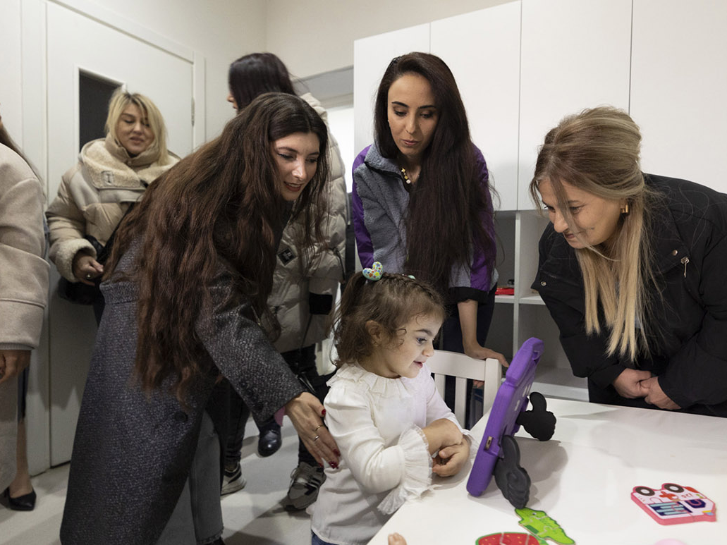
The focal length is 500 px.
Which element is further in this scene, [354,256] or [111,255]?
[354,256]

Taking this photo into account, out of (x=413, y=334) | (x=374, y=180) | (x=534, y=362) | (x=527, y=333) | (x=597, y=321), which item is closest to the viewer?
(x=534, y=362)

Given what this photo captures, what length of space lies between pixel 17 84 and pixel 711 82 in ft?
8.90

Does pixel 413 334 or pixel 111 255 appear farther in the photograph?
pixel 111 255

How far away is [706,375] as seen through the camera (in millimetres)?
1135

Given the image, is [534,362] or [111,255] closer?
[534,362]

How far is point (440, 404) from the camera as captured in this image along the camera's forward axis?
3.94ft

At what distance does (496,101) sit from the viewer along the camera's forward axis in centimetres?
212

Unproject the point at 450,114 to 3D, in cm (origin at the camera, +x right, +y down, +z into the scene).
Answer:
(27, -49, 155)

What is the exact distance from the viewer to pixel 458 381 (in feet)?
4.40

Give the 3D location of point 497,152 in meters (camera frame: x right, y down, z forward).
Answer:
(0.58, -0.51, 2.13)

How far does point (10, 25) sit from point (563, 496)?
8.74ft

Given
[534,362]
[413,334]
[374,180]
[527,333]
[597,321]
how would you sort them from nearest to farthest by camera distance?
[534,362] → [413,334] → [597,321] → [374,180] → [527,333]

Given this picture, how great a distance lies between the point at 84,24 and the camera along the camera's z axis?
97.7 inches

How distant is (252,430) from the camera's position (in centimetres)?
287

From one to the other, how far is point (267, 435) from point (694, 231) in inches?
82.1

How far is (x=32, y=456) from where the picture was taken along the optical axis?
2299 mm

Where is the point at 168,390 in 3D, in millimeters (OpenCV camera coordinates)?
(-437, 269, 1169)

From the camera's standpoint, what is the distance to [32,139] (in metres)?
2.30

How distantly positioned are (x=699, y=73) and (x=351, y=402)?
167 cm

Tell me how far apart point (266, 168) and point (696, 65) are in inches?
60.6

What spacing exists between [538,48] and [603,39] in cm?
25

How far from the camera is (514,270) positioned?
91.4 inches
